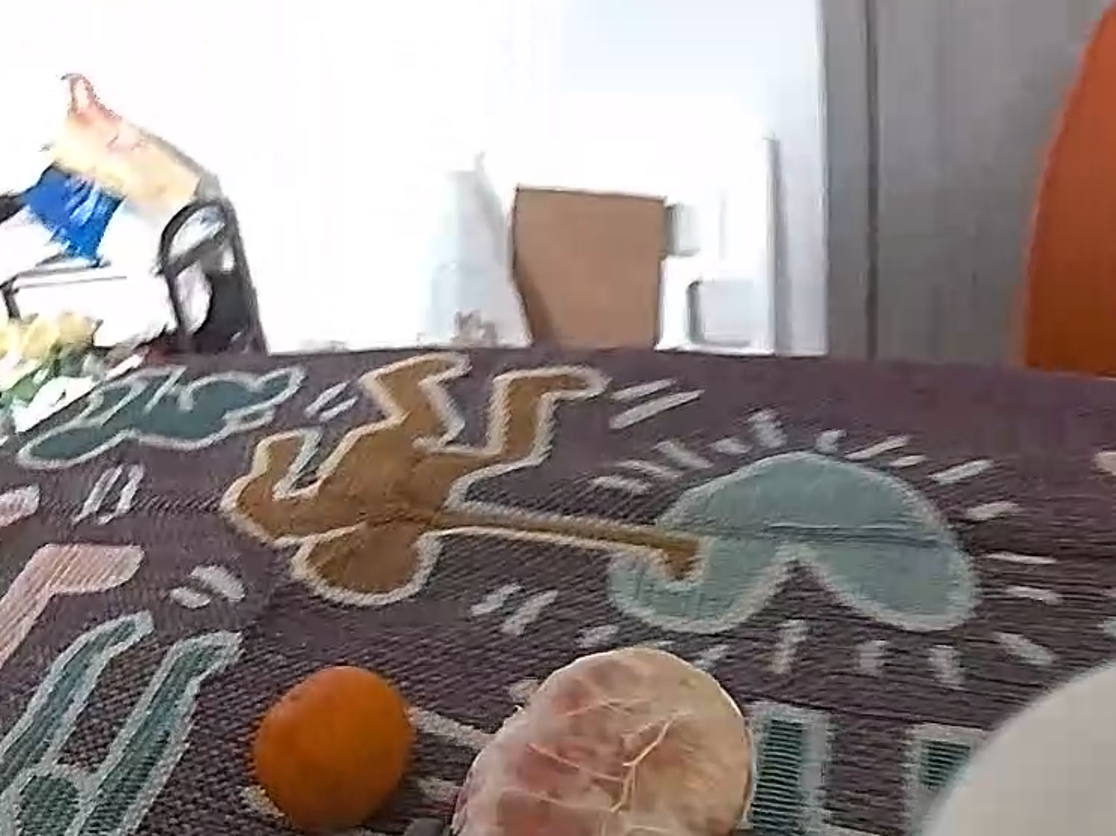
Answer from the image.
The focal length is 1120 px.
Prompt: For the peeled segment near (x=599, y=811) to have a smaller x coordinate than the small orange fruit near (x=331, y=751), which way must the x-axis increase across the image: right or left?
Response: Left

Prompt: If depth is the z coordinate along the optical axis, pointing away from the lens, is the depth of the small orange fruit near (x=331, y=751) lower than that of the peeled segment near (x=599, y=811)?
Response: No

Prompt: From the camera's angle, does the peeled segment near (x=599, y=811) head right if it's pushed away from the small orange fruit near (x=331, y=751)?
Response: Yes

